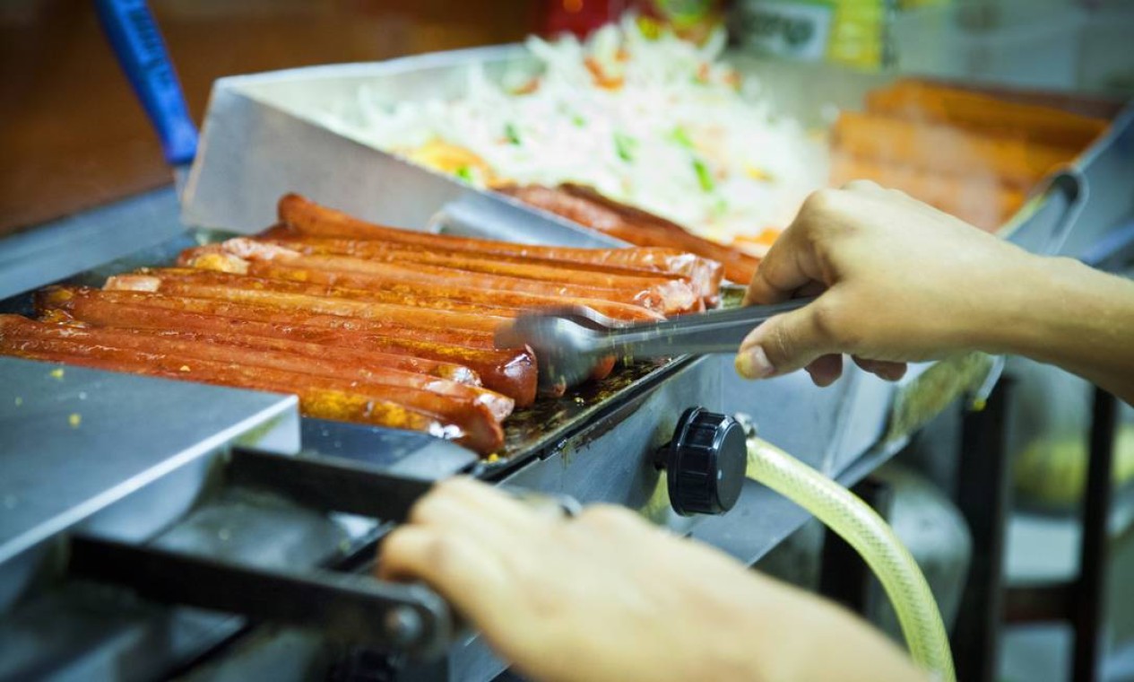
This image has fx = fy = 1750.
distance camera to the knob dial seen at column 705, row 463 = 853 millimeters
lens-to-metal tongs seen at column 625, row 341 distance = 851 millimeters
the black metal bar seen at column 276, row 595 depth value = 650 millimeters
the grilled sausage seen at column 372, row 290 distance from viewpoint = 957 millimeters
